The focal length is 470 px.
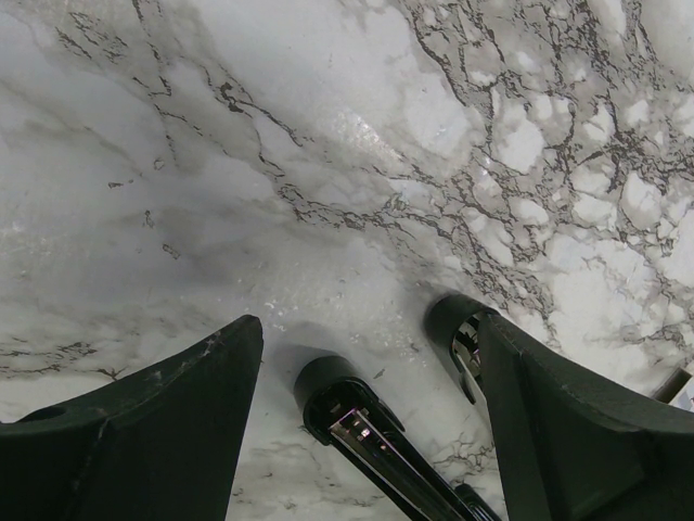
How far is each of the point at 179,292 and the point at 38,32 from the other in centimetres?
8.3

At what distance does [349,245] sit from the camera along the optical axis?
0.183 metres

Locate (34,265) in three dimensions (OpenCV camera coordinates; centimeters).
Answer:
(-9.3, 0.2, 14.9)

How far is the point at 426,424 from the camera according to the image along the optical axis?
0.231m

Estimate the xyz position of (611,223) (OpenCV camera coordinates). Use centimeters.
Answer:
(13.6, -1.9, 22.9)

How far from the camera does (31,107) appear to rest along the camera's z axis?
0.136m

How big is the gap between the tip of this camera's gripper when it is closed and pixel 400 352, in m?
0.066

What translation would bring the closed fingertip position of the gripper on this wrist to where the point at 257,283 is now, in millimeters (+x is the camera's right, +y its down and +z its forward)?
(-40, -12, 27)

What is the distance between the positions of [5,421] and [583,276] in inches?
9.85

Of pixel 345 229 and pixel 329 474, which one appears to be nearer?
pixel 345 229

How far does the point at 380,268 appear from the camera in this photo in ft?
0.627

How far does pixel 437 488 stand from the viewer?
8.27 inches

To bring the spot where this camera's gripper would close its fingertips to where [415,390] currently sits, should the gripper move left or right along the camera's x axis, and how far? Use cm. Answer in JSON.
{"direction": "right", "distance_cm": 2.5}

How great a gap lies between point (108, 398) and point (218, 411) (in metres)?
0.031

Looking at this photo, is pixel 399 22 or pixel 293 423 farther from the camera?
pixel 293 423

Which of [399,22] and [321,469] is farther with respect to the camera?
[321,469]

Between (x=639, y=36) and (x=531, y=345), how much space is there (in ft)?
0.561

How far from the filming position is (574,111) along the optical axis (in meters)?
0.198

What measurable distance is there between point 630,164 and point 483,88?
99 mm

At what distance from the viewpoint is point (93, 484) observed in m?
0.066

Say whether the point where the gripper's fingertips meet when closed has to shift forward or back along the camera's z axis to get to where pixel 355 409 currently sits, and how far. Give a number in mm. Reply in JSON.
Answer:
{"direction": "forward", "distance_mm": 25}

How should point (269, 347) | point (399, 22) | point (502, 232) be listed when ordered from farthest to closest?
1. point (502, 232)
2. point (269, 347)
3. point (399, 22)

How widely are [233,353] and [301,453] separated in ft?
0.354

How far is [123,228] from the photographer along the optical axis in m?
0.154

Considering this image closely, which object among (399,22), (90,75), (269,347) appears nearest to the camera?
(90,75)

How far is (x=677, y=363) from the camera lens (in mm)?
298

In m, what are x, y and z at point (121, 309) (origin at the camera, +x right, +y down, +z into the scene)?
(-0.074, 0.016, 0.163)
